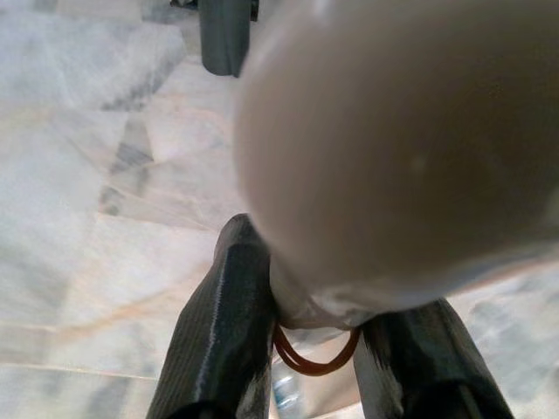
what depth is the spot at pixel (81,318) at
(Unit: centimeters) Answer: 72.7 centimeters
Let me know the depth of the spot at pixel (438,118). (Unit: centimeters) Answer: 6.5 centimeters
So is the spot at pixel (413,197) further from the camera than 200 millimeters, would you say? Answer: no
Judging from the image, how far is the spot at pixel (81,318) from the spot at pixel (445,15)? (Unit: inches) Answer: 33.1 inches
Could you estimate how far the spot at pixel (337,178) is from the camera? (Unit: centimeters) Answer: 7.0 centimeters
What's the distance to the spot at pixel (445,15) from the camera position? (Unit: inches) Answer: 2.5 inches
